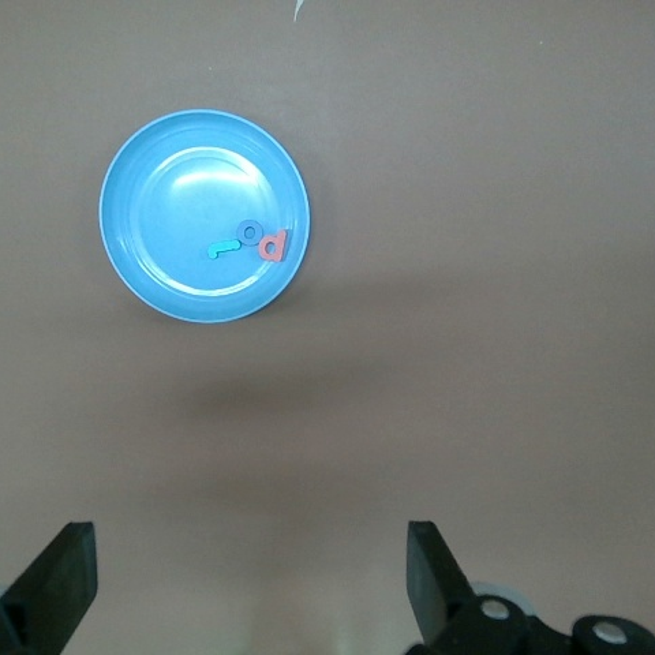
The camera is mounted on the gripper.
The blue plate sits 51.6 centimeters from the camera.
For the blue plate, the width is 19.7 centimeters.
